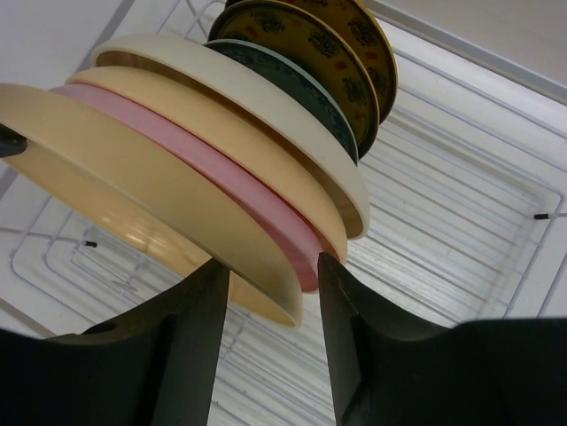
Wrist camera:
Find the distance between the spot at (168, 131) and the camera. Measure in cm. A rough figure will do.

13 cm or so.

Which of the cream plate located at (292, 124) and the smaller patterned plates located at (310, 49) is at the greater distance from the camera?

The smaller patterned plates is deeper.

Tell which is farther away: the spot at (125, 61) or the spot at (388, 138).

That would be the spot at (388, 138).

